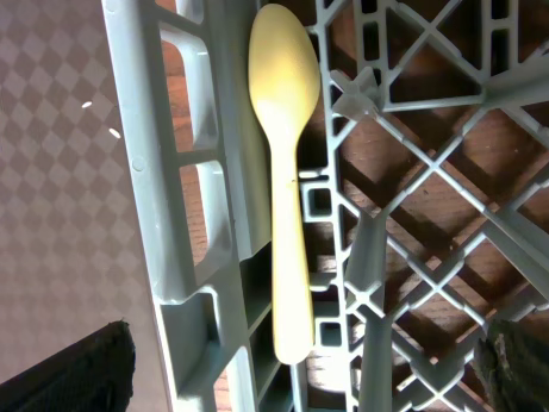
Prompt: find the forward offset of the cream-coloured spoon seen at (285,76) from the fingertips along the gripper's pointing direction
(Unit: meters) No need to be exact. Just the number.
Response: 0.09

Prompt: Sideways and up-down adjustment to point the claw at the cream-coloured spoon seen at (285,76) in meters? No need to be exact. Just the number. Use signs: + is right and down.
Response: -0.01, -0.06

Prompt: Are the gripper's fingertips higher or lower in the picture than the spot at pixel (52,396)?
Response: higher

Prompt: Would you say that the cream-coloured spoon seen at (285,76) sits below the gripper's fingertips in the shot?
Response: no

